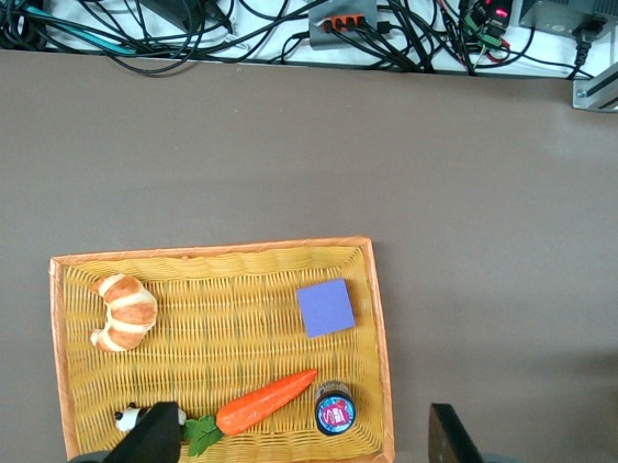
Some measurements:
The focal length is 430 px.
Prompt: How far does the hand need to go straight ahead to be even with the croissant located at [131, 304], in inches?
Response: 14.2 in ahead.

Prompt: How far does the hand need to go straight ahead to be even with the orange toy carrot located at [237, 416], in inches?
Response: 14.2 in ahead.

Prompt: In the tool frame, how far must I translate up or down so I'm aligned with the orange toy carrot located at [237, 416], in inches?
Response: Shift 6.2 in down.

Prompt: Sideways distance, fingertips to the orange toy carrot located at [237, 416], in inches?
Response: Roughly 4.3 in left.

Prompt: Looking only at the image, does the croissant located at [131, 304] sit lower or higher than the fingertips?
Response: In the image, the croissant located at [131, 304] appears higher than the fingertips.

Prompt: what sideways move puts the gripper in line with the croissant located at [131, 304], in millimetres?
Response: Just about 238 mm left.

